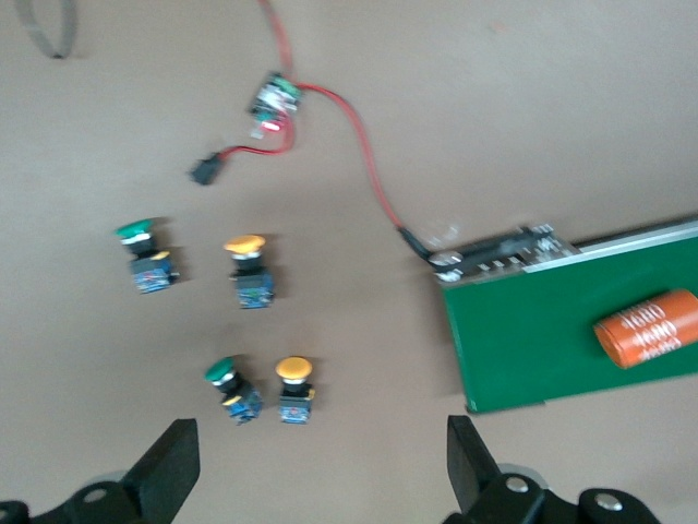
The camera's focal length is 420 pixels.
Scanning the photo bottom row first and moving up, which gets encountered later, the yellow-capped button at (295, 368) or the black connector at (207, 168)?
The black connector.
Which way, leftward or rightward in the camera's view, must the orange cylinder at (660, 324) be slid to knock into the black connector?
Leftward.
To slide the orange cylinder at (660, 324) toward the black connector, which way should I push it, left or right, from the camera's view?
Left.
